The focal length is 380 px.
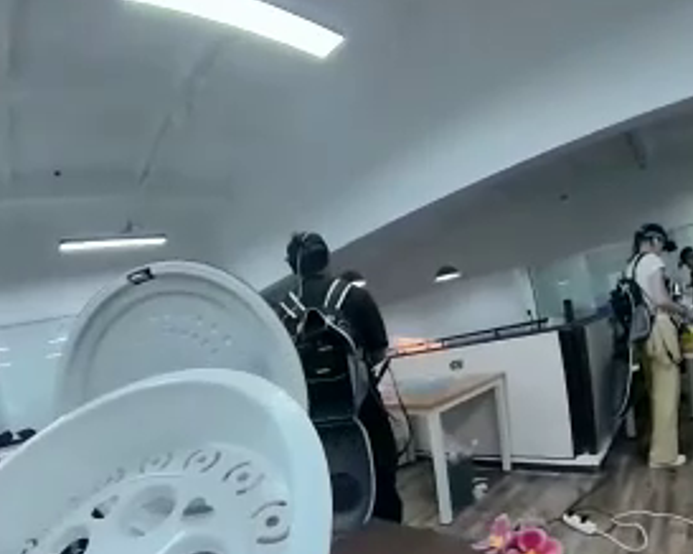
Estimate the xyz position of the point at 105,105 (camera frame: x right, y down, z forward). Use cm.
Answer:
(-206.5, -167.1, 307.0)

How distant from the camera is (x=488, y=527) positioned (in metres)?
1.770

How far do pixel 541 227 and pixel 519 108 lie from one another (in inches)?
144.78

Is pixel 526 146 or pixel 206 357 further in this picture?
pixel 526 146

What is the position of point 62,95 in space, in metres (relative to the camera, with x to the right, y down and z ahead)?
(-2.294, -1.709, 2.744)

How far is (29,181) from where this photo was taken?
11.530 ft

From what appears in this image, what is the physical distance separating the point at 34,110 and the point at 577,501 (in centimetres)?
497.0

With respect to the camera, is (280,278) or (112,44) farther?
(280,278)

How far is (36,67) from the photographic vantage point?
2380mm

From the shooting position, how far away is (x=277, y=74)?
3.405 meters

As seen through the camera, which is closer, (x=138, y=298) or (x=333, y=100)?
(x=138, y=298)

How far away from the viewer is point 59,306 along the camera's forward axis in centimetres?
433.3

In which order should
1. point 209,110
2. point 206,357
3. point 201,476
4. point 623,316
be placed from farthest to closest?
point 209,110 > point 623,316 > point 206,357 > point 201,476

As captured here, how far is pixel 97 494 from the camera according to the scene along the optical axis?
0.161 metres

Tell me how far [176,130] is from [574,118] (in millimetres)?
3426

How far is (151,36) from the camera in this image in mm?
2616

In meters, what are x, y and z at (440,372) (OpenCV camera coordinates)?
(0.733, 0.702, 2.894)

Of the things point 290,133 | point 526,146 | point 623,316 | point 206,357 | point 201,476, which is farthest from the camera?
point 290,133

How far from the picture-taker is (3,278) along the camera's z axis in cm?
393.2

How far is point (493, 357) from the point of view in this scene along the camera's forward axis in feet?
8.917

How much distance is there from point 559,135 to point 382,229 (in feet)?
5.358

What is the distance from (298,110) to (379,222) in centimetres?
152.5

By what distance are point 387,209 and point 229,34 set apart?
1.902 metres
